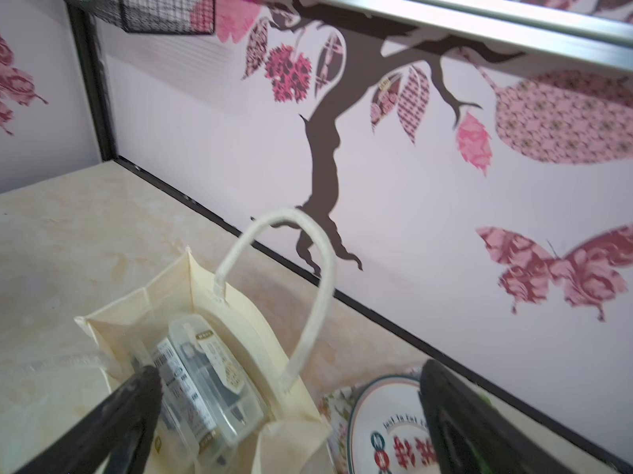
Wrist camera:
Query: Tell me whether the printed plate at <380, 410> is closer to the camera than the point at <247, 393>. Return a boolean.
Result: false
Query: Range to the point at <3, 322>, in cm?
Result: 31.4 cm
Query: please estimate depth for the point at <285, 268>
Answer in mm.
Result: 525 mm
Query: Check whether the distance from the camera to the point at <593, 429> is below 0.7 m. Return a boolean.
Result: true
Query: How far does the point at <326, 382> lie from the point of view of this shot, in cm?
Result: 38.8 cm
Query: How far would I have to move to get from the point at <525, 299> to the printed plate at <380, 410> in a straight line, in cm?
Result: 26.7 cm
